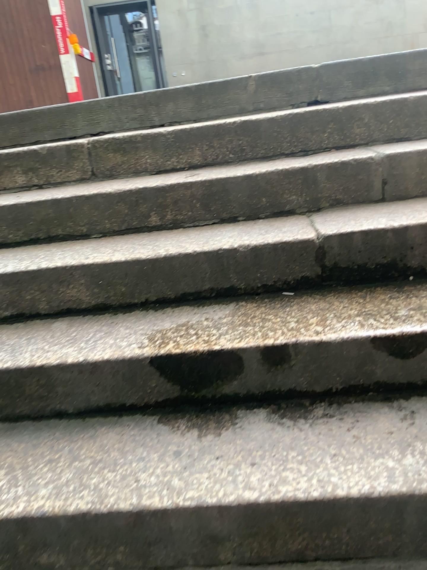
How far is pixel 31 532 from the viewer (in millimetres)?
1040

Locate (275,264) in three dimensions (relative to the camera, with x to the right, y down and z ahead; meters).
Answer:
(0.20, -0.04, 1.47)

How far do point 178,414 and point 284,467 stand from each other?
35 cm

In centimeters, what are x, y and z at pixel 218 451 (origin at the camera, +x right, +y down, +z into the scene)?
(1, 40, 108)

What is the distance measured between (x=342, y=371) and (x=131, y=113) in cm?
160

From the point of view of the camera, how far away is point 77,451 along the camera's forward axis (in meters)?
1.14

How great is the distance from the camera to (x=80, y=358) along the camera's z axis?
1266 mm

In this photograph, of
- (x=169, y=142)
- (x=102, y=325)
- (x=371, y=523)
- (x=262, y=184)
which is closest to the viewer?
(x=371, y=523)

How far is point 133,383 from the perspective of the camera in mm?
1276

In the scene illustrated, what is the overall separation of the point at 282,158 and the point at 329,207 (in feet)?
1.12

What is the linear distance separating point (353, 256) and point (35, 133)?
163 centimetres

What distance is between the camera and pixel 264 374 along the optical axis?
4.02 feet

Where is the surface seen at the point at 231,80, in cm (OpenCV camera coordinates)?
(9, -91, 216)

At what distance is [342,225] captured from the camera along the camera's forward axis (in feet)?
4.83

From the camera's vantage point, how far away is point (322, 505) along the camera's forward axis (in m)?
0.94

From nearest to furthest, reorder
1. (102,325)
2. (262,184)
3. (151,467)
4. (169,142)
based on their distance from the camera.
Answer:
(151,467)
(102,325)
(262,184)
(169,142)

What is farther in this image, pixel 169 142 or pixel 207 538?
pixel 169 142

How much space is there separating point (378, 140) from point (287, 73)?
58 centimetres

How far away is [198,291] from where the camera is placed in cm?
152

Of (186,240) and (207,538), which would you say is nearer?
(207,538)

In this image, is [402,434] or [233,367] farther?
[233,367]

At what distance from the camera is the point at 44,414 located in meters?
1.32

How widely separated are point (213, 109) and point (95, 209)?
799 millimetres
